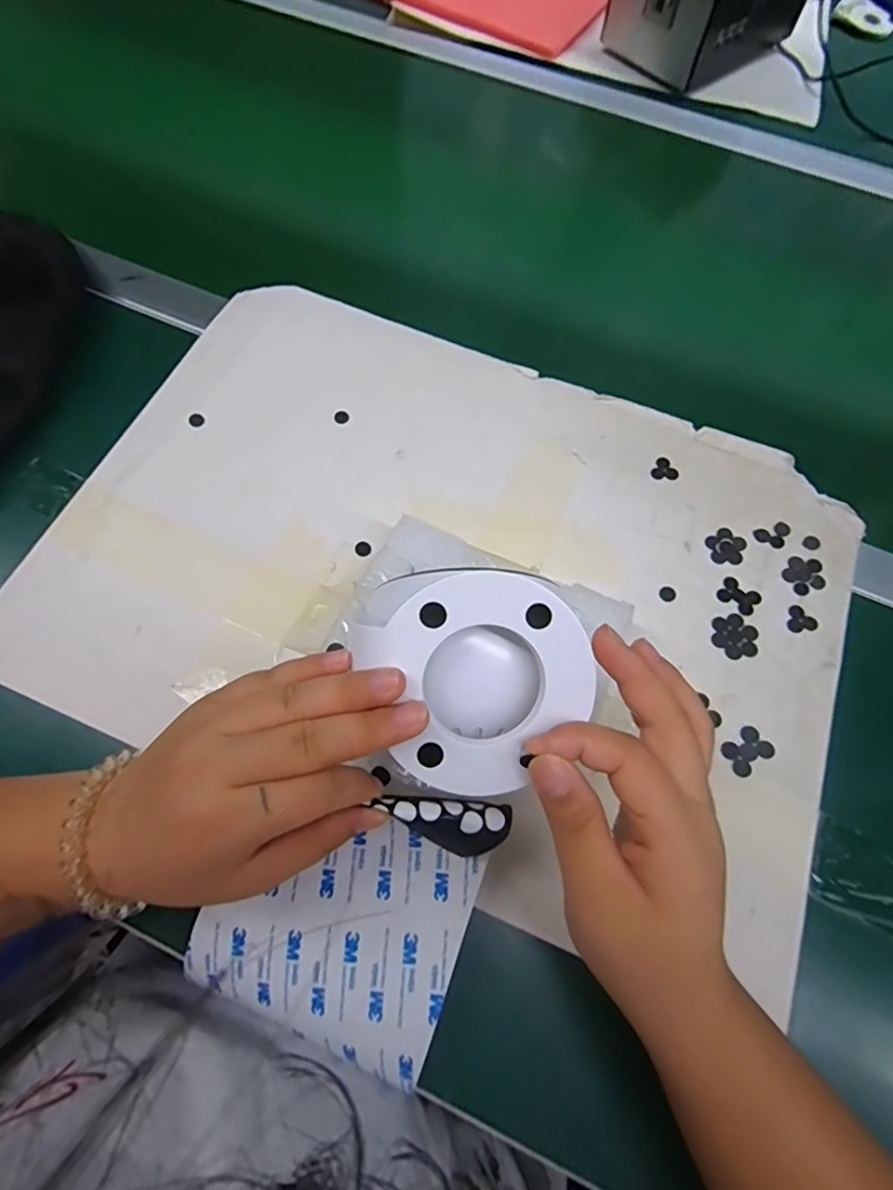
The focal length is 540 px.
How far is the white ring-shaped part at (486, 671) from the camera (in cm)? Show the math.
Opposite edges: (352, 664), (596, 664)
Actual size ≈ 9.4 cm
Size in pixels = 596 − 352 = 244 px
Distance from the camera = focal length × actual size / size in pixels = 540 × 9.4 / 244 = 20.8 cm
